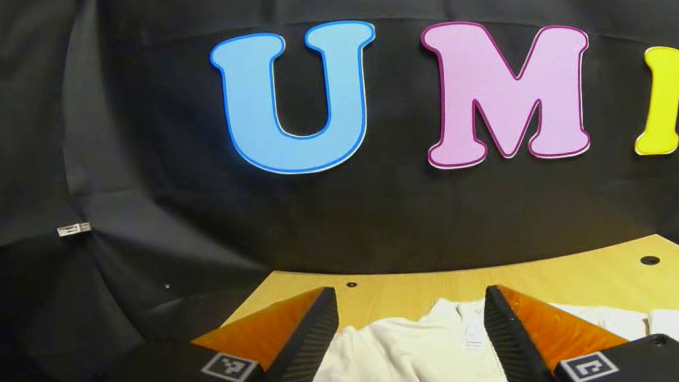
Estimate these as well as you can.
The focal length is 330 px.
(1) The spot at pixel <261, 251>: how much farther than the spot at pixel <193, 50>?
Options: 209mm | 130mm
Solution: 209mm
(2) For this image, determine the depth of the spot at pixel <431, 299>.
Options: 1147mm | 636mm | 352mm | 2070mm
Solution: 636mm
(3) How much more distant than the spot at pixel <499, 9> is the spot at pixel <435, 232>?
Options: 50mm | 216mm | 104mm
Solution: 216mm
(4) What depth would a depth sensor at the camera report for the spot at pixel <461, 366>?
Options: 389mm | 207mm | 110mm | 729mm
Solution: 389mm
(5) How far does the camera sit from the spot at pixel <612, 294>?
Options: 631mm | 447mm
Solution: 447mm
